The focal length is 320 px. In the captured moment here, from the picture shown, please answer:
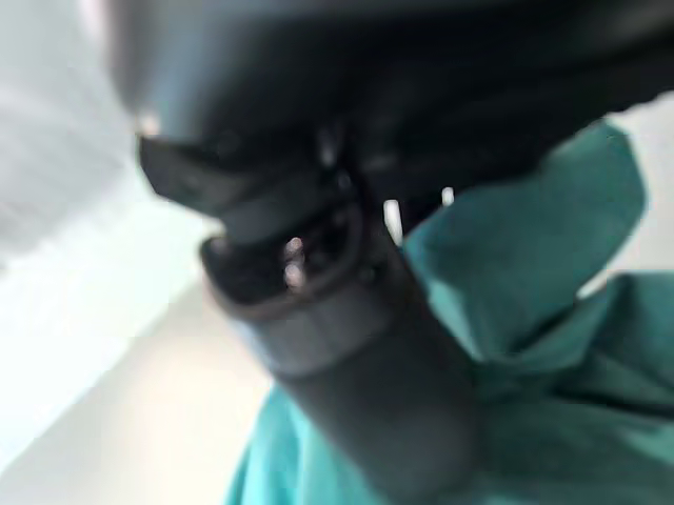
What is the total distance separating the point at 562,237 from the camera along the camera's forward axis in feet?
0.30

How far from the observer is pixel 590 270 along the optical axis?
0.09m

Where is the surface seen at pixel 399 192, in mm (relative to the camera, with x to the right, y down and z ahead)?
(14, -16, 71)

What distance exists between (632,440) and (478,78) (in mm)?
86

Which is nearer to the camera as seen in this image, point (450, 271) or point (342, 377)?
point (342, 377)

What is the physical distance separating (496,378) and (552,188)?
0.06m

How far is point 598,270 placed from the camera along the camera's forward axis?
0.306 ft

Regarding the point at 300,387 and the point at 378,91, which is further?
the point at 300,387

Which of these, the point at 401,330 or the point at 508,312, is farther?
the point at 508,312

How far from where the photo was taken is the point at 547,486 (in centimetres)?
7.1

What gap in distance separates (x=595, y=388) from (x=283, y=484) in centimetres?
9.6

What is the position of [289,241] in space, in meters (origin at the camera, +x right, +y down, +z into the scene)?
(-0.009, -0.005, 0.063)

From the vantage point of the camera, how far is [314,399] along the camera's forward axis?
0.07 m

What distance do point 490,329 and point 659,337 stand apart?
1.56 inches

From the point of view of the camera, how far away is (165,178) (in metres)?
0.06

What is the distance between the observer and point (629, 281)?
0.09m

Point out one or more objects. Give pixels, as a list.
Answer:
- teal cloth (548, 347)

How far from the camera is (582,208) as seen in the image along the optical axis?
0.09 m
